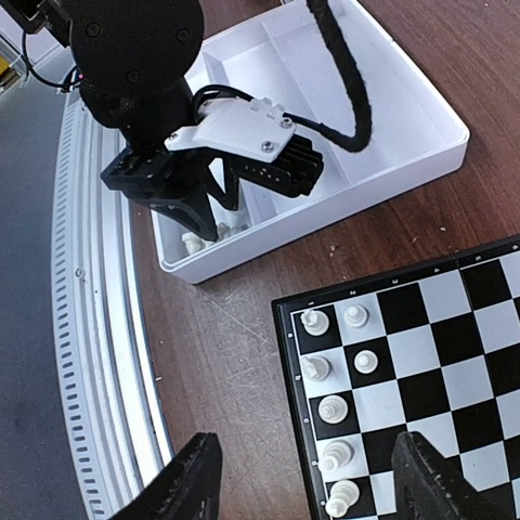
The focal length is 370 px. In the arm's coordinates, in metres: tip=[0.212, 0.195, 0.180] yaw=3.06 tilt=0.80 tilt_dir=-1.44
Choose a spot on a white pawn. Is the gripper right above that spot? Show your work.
White pawn: pixel (345, 493)
Going straight down, the gripper lands at: (356, 416)
Offset right in the image ~ -0.008 m
Offset up in the image ~ -0.054 m
Image right, in the arm's axes = (cos(yaw), sin(yaw)) = (cos(3.06), sin(3.06)) = (-0.997, 0.082)
Image up, in the arm's axes = (-sin(yaw), cos(yaw)) = (-0.082, -0.997)
Move = offset right * image right + offset up * image up = -0.008 * (-0.997, 0.082) + (-0.054) * (-0.082, -0.997) = (0.012, 0.053) m
Target = tip + move = (0.212, 0.195) + (0.012, 0.053) = (0.224, 0.248) m
Length of the move = sqrt(0.012**2 + 0.053**2) = 0.054 m
Lined up (within 0.02 m)? 0.054 >= 0.02, so no
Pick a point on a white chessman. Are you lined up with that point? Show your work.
White chessman: pixel (337, 454)
Going straight down, the gripper lands at: (356, 416)
Offset right in the image ~ -0.013 m
Offset up in the image ~ -0.026 m
Image right, in the arm's axes = (cos(yaw), sin(yaw)) = (cos(3.06), sin(3.06)) = (-0.997, 0.082)
Image up, in the arm's axes = (-sin(yaw), cos(yaw)) = (-0.082, -0.997)
Move = offset right * image right + offset up * image up = -0.013 * (-0.997, 0.082) + (-0.026) * (-0.082, -0.997) = (0.015, 0.025) m
Target = tip + move = (0.212, 0.195) + (0.015, 0.025) = (0.227, 0.220) m
Length of the move = sqrt(0.015**2 + 0.025**2) = 0.029 m
Lined up (within 0.02 m)? 0.029 >= 0.02, so no
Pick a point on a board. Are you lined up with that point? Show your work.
Board: pixel (472, 333)
Going straight down, the gripper lands at: (356, 416)
Offset right in the image ~ 0.084 m
Offset up in the image ~ 0.051 m
Image right, in the arm's axes = (cos(yaw), sin(yaw)) = (cos(3.06), sin(3.06)) = (-0.997, 0.082)
Image up, in the arm's axes = (-sin(yaw), cos(yaw)) = (-0.082, -0.997)
Move = offset right * image right + offset up * image up = 0.084 * (-0.997, 0.082) + 0.051 * (-0.082, -0.997) = (-0.088, -0.044) m
Target = tip + move = (0.212, 0.195) + (-0.088, -0.044) = (0.124, 0.151) m
Length of the move = sqrt((-0.088)**2 + (-0.044)**2) = 0.098 m
Lined up (within 0.02 m)? 0.098 >= 0.02, so no
